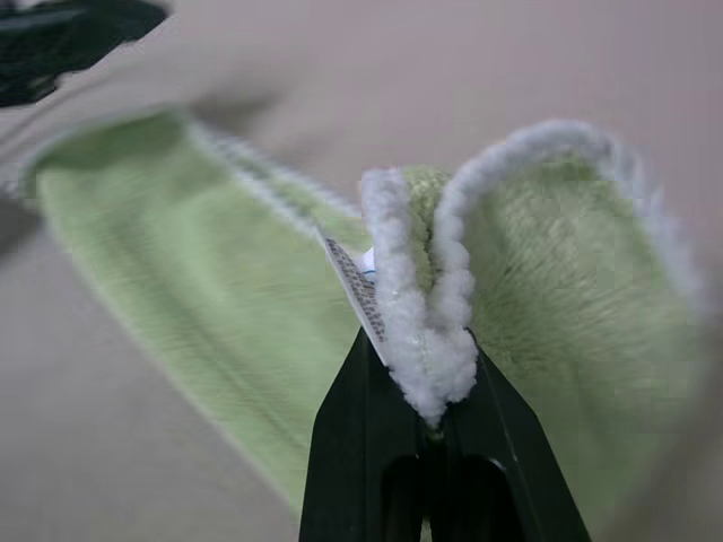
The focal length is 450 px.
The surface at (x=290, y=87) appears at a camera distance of 28.1 cm.
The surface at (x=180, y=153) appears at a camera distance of 25.1 cm.
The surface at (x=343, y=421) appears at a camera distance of 6.3 cm.
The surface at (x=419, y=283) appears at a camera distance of 7.6 cm.
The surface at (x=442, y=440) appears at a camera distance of 6.4 cm.
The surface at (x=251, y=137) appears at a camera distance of 26.0 cm.
